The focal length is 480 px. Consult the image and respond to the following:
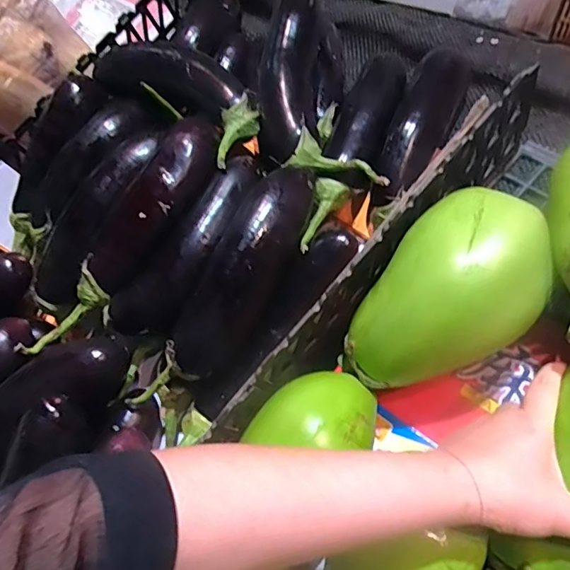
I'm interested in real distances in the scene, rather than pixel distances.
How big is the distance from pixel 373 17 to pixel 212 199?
45.4cm

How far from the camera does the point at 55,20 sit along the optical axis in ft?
2.352

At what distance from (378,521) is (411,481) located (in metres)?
0.028

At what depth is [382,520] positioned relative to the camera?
25.3 cm

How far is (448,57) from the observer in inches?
20.29

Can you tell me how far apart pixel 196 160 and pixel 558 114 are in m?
0.401

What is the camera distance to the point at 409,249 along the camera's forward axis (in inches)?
15.14

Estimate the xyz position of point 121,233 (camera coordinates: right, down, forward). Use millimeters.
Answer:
(-164, -52, 480)

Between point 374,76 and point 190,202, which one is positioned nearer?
point 190,202

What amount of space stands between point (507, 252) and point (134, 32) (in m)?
0.593

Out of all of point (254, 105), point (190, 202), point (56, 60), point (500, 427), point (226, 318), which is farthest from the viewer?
point (56, 60)

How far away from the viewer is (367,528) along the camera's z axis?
0.252 meters

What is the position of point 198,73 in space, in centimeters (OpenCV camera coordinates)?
(-10.0, -24.5, 55.4)

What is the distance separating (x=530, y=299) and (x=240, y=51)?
49.6cm

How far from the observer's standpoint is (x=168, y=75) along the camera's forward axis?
1.857ft

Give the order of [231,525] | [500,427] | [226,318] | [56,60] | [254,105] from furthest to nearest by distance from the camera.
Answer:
[56,60]
[254,105]
[226,318]
[500,427]
[231,525]

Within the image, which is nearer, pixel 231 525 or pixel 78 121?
pixel 231 525

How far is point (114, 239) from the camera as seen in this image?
1.586 ft

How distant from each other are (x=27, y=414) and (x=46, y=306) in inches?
7.20

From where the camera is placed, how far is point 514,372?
42.2 centimetres

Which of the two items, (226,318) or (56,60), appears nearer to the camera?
(226,318)

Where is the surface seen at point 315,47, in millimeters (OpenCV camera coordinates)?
(34, -270, 544)

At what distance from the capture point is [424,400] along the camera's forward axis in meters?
0.440
